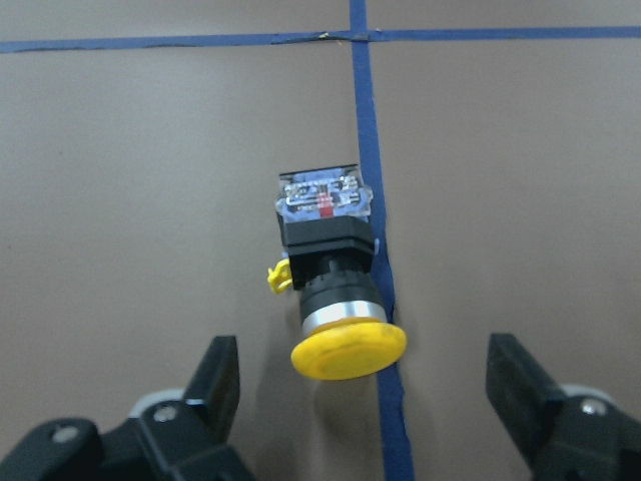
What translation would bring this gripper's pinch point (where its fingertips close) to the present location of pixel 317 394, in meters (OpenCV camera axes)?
(-0.015, 0.018, 0.010)

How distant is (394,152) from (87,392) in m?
0.164

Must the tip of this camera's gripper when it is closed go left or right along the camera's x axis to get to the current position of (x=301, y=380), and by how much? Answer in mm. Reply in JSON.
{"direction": "left", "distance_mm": 21}

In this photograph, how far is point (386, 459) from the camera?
15.8 centimetres

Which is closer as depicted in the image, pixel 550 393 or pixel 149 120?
pixel 550 393

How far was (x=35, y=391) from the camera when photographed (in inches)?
6.67

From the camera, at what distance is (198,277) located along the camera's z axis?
0.633 feet

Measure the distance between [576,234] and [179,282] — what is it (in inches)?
6.68

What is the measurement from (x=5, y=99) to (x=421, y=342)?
0.244 m

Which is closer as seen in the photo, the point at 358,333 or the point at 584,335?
the point at 358,333

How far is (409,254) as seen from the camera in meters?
0.198

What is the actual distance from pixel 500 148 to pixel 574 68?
77 mm

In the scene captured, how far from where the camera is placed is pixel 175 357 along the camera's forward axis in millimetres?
176

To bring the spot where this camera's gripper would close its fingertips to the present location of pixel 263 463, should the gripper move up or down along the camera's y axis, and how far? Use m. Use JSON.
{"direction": "down", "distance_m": 0.037}

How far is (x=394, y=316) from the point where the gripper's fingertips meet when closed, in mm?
30

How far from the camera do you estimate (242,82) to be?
0.251m

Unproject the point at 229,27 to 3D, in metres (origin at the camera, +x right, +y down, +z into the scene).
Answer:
(-0.058, -0.124, 0.274)

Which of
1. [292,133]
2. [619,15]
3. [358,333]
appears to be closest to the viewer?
[358,333]

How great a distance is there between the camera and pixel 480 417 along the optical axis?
0.165 m

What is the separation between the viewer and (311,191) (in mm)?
178

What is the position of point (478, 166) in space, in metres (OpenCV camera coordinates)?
(0.071, -0.034, 0.222)

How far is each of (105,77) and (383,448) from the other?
9.12 inches

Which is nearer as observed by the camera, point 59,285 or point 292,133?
point 59,285

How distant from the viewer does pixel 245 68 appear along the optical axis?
25.7cm

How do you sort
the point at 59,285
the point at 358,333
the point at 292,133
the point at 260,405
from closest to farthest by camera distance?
the point at 358,333, the point at 260,405, the point at 59,285, the point at 292,133

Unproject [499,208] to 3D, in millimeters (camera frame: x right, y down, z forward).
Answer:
(76, -13, 209)

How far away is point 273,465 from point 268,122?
0.157 meters
